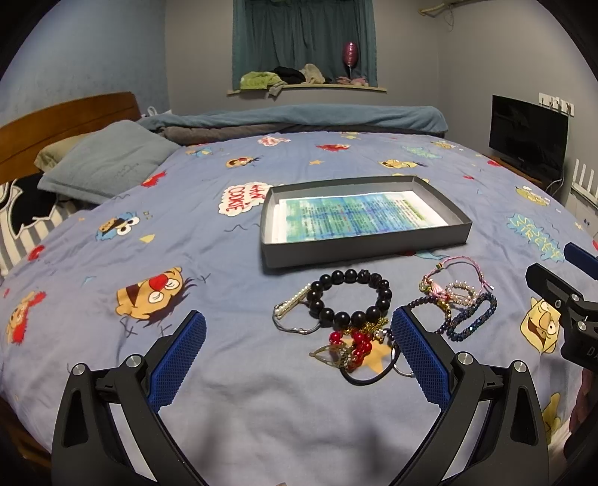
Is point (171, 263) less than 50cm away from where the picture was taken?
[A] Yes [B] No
A
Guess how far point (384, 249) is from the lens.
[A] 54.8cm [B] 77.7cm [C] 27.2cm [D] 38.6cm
C
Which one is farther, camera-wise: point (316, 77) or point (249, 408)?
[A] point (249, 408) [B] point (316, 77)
B
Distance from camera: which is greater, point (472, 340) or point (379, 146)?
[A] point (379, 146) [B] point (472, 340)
A
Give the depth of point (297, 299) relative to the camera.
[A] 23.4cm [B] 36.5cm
A
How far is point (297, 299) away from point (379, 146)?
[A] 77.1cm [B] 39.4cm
A
